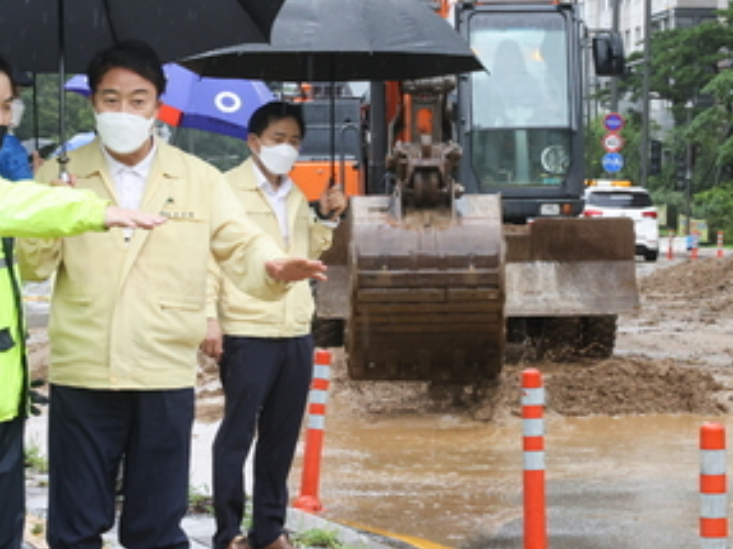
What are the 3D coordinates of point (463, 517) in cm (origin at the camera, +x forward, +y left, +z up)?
(954, -51, -127)

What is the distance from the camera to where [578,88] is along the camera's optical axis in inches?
682

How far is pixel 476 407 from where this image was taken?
1371 cm

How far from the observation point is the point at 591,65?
17459 millimetres

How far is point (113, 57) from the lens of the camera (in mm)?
5166

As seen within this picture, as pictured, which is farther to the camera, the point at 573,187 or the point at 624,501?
the point at 573,187

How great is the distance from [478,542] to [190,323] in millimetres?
3827

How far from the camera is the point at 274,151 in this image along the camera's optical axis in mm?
7851

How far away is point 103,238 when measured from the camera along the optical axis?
17.1 feet

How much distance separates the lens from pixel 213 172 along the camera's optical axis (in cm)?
546

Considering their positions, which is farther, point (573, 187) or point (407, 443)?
point (573, 187)

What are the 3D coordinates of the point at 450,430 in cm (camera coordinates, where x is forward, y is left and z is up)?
(1284, -59, -110)

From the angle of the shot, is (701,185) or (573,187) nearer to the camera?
(573,187)

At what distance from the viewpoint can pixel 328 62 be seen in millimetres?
10627

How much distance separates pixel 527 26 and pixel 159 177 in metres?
12.5

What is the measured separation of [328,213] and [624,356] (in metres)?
8.60

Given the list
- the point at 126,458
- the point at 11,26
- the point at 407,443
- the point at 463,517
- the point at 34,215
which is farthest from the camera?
the point at 407,443

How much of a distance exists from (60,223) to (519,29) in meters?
13.3

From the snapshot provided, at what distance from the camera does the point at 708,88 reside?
60.4 metres

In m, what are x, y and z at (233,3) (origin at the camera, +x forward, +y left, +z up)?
(6.92, 0.50, 1.02)

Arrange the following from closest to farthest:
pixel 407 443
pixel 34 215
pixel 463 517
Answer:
1. pixel 34 215
2. pixel 463 517
3. pixel 407 443

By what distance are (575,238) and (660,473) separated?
461cm

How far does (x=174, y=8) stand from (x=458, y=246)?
596cm
